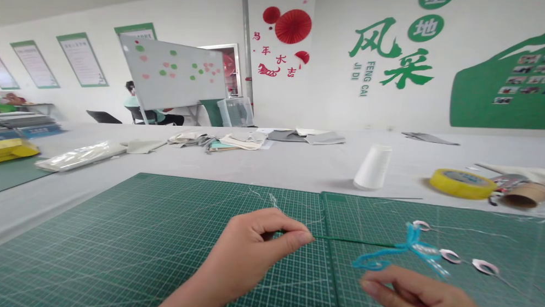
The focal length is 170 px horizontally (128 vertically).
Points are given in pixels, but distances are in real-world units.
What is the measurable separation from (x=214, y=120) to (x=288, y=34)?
1.858 m

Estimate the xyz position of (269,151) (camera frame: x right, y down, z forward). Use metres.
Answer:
(-0.016, -0.016, 0.786)

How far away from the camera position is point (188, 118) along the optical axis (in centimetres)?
413.0

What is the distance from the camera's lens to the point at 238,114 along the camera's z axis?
2.651 meters

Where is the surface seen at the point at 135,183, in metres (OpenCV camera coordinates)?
(-0.456, 0.132, 0.543)

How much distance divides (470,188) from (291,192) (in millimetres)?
471

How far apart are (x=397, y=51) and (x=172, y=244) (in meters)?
3.539

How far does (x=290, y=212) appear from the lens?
16.51 inches

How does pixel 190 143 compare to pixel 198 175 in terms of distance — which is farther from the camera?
pixel 190 143

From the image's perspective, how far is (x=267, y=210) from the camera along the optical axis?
219mm

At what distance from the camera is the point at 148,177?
1.912ft

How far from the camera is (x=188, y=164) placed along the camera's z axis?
0.676 meters

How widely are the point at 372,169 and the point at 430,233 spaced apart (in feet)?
0.622

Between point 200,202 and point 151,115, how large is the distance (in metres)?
3.562

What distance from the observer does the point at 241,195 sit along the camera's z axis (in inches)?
18.71

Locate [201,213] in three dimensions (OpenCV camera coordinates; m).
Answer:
(-0.171, 0.186, 0.413)

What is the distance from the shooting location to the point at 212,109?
2.508 metres

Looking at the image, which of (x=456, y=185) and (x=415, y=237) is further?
(x=456, y=185)

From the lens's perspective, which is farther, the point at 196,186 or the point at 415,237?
the point at 196,186

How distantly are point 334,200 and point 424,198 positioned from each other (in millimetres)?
240

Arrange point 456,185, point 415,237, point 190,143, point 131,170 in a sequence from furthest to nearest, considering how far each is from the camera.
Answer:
point 190,143 > point 131,170 > point 456,185 > point 415,237

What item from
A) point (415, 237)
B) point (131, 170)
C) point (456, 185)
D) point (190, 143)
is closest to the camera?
point (415, 237)

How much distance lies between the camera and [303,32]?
203.7cm
